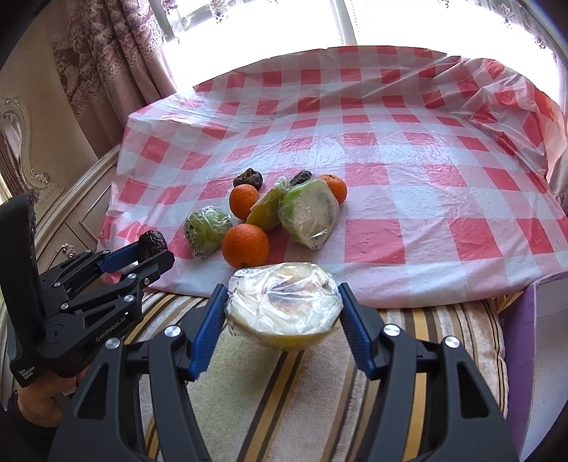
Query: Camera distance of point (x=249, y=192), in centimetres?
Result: 23.8cm
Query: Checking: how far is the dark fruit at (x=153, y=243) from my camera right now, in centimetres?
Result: 16.9cm
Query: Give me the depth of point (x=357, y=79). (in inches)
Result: 17.6in
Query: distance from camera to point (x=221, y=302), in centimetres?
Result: 10.5cm
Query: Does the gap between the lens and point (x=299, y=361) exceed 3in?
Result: yes
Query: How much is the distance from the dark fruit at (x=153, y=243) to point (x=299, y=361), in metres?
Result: 0.152m
